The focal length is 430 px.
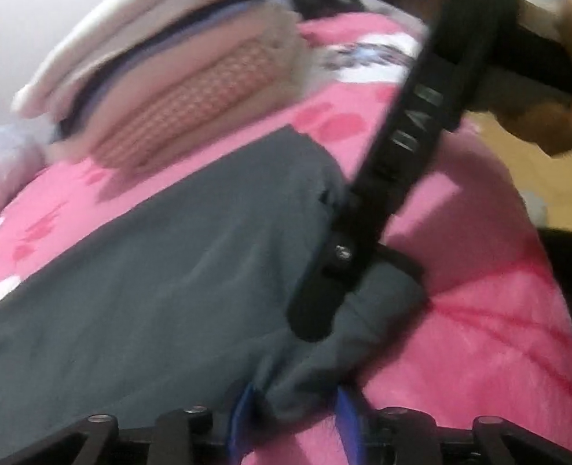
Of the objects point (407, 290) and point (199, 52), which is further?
point (199, 52)

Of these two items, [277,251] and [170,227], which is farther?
[170,227]

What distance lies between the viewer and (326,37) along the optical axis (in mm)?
592

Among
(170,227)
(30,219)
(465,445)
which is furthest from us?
(30,219)

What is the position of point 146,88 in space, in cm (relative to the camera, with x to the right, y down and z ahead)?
(-14.5, -15.3, 42.1)

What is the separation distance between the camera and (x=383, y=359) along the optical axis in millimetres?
144

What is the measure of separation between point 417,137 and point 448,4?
0.128ft

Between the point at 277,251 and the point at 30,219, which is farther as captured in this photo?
the point at 30,219

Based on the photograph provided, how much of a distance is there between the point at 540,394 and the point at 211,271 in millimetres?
169

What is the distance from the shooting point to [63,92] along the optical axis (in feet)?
1.325

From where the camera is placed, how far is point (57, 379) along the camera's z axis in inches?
8.82

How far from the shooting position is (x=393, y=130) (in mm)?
114

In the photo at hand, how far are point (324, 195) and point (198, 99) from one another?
0.847 ft

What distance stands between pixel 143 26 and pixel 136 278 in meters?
0.253

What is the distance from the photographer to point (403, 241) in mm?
182

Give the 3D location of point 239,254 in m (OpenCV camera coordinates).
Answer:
(-0.025, 0.012, 0.233)

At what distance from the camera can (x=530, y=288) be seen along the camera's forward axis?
14.1 centimetres

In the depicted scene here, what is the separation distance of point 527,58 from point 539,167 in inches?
39.79

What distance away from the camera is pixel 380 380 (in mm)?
138

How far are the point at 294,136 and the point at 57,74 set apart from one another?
10.77 inches

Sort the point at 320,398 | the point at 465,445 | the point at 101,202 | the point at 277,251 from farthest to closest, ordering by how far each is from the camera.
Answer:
the point at 101,202, the point at 277,251, the point at 320,398, the point at 465,445

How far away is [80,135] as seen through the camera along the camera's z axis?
45.0cm

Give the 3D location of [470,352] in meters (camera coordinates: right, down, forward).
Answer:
(0.062, 0.039, 0.132)
